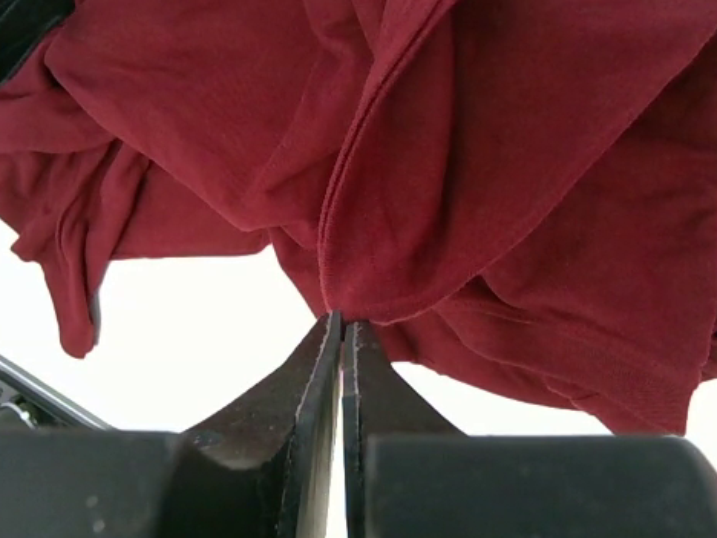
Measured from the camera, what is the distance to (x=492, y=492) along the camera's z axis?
3.1 centimetres

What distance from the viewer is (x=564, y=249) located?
0.746ft

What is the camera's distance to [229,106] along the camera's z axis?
278 millimetres

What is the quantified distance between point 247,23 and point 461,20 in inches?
4.08

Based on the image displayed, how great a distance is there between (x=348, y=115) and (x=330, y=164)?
23 millimetres

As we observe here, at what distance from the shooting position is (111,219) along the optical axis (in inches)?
16.45

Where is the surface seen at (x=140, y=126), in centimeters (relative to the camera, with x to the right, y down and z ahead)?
(-11.3, -7.4, 31.0)

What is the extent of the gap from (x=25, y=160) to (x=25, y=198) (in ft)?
0.150

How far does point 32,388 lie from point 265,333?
0.363 m

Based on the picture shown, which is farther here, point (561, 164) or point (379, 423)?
point (561, 164)

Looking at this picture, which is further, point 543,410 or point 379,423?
point 543,410

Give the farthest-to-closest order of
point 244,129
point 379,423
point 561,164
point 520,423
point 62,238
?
point 62,238
point 520,423
point 244,129
point 561,164
point 379,423

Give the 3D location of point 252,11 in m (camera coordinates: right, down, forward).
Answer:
(-0.048, -0.116, 0.269)

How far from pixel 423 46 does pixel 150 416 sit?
0.421 meters

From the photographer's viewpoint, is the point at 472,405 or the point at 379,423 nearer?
the point at 379,423

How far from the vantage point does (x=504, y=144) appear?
210mm

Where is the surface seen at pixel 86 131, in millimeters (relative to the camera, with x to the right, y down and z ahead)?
(-171, -87, 377)

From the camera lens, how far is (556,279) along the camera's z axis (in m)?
0.228

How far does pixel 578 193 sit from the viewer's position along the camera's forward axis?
0.224 meters

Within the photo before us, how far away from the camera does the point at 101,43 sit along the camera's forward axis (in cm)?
31.4

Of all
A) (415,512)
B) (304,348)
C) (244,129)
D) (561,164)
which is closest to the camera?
(415,512)

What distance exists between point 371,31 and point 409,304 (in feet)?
0.312

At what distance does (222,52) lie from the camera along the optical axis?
277 millimetres
